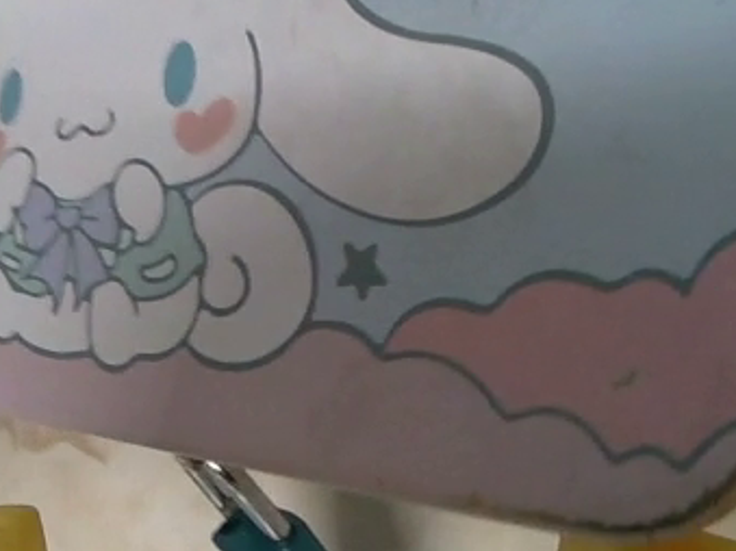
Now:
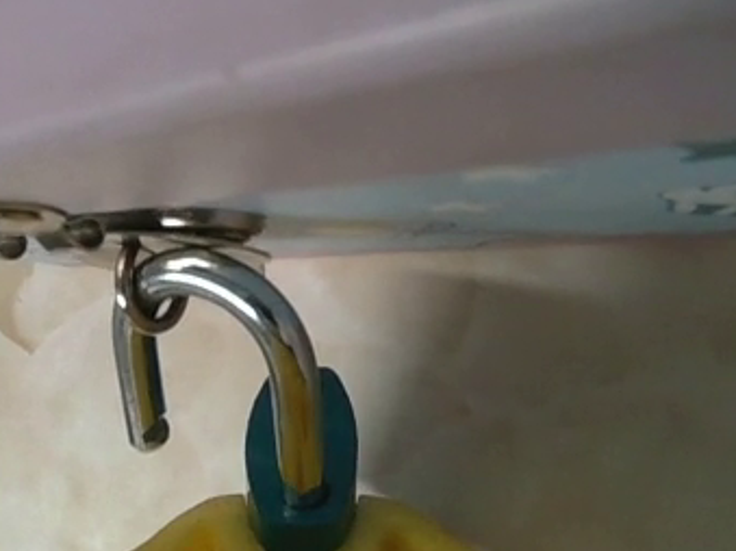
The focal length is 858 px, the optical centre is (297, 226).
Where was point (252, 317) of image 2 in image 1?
moved
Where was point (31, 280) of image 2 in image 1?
hidden
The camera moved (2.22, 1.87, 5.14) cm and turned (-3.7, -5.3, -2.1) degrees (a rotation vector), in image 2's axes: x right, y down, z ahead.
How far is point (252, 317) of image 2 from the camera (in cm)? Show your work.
Same point in image 1: it moved, so can't triangulate
Depth by eye ≈ 7.5 cm
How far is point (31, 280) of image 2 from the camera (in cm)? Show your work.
Same point in image 1: hidden, so can't triangulate
Depth by eye ≈ 16.9 cm
